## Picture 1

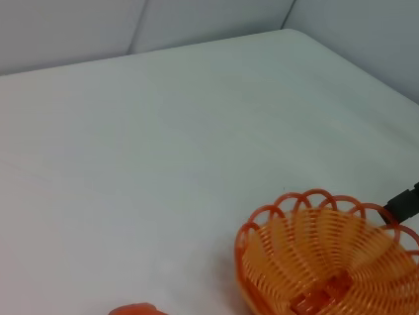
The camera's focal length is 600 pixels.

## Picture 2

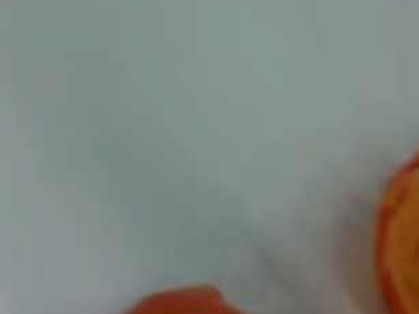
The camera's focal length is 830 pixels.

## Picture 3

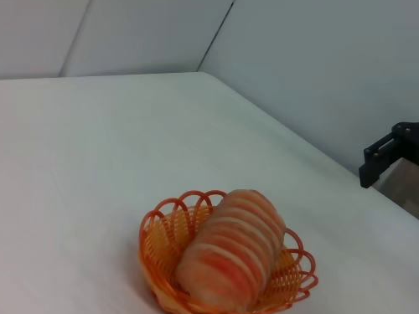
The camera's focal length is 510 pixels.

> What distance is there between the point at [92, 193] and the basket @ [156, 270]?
I'd say 11.5cm.
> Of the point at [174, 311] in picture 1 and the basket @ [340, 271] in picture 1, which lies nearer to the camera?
The nearer one is the point at [174, 311] in picture 1.
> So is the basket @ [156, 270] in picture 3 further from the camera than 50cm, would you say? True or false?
false
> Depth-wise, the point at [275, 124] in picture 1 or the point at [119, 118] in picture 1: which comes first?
That would be the point at [119, 118] in picture 1.
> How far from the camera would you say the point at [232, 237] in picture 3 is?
39.8cm, roughly.
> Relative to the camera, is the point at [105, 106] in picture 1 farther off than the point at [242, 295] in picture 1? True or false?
true
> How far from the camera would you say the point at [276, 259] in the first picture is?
That's 42.8cm.
